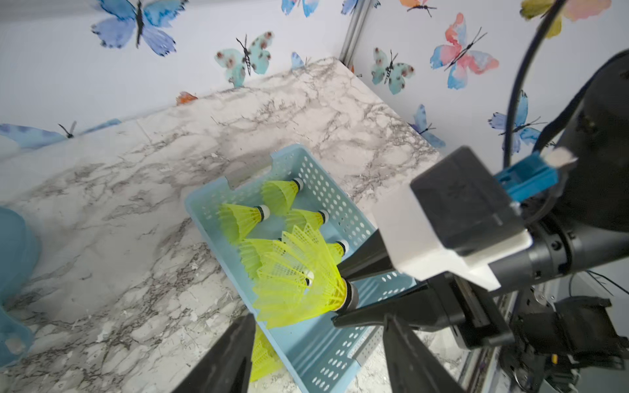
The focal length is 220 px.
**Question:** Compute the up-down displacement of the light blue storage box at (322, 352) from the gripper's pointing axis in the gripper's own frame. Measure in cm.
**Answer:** 24.7 centimetres down.

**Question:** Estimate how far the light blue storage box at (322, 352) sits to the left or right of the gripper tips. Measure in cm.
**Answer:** 0.7 centimetres right.

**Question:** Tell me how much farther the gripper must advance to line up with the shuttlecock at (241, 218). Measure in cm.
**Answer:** 22.5 centimetres.

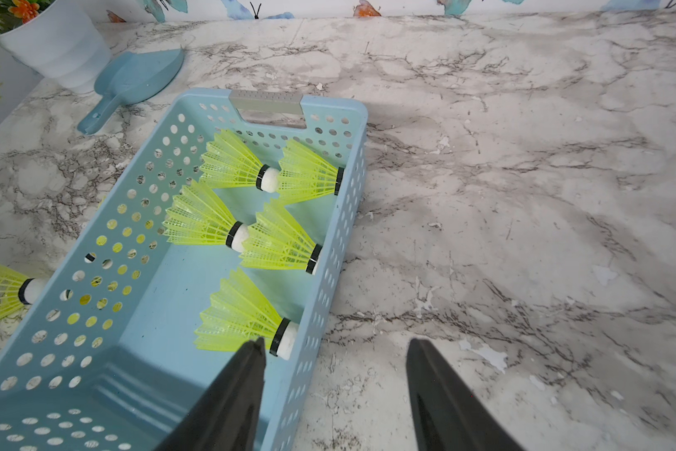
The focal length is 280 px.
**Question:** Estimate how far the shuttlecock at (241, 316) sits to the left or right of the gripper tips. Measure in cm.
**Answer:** 6.8 centimetres left.

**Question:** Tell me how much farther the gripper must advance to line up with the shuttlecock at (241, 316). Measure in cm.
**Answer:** 9.1 centimetres.

